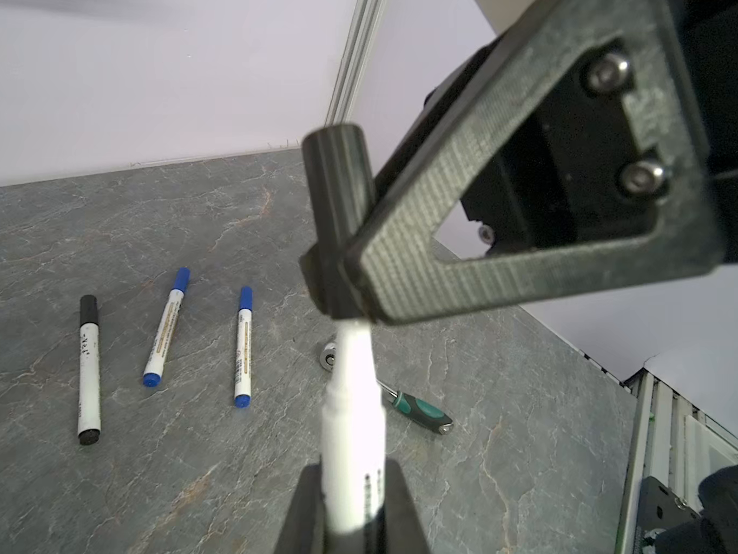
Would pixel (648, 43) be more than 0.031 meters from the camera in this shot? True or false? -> True.
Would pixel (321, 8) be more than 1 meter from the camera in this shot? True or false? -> False.
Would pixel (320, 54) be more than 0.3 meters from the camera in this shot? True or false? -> True.
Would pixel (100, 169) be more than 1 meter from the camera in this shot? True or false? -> False.
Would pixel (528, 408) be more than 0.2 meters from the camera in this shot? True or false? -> True.
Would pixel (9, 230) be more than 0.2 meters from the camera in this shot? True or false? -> True.
